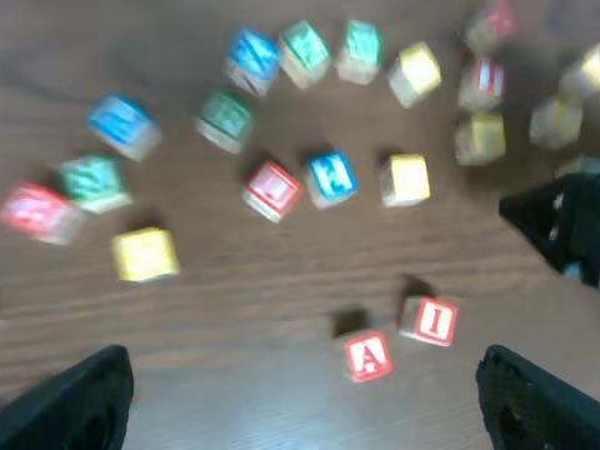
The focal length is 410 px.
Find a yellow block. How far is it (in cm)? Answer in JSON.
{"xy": [408, 164], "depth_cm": 33.4}
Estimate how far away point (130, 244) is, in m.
0.277
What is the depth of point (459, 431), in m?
0.334
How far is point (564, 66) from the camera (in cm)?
43.1
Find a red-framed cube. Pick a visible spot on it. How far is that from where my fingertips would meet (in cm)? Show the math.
Where the fingertips would meet: pixel (297, 369), depth ≈ 9.5 cm
Red-framed cube: pixel (271, 189), depth ≈ 30.6 cm
Forward = object depth − fingertip depth = 30.6 − 9.5 = 21.1 cm
Right of the fingertips ≈ -2.2 cm
Down from the fingertips ≈ -6.1 cm
Straight-line distance = √(forward² + right² + down²) = √(21.1² + (-2.2)² + (-6.1)²) = 22.1 cm
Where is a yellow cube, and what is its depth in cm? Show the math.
Pixel: (144, 245)
Edges: (139, 230), (151, 278)
Apparent size = √((151 − 139)² + (278 − 230)²) = 49 px
True size ≈ 3.4 cm
Depth = focal length × true size ÷ apparent size = 410 × 3.4 ÷ 49 = 28.4 cm
